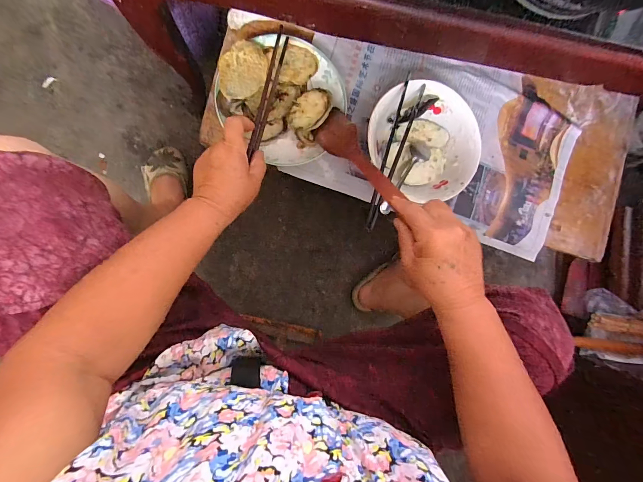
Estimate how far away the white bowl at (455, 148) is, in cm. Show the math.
Opposite edges: (424, 79), (424, 203)
Physical size ≈ 20.6 cm
Apparent size = 203 − 79 = 124 px
Focal length ≈ 330 px
Depth = focal length × physical size ÷ apparent size = 330 × 20.6 ÷ 124 = 54.8 cm
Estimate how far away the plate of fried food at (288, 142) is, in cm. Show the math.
Opposite edges: (212, 101), (348, 101)
Physical size ≈ 20.8 cm
Apparent size = 348 − 212 = 136 px
Depth = focal length × physical size ÷ apparent size = 330 × 20.8 ÷ 136 = 50.5 cm
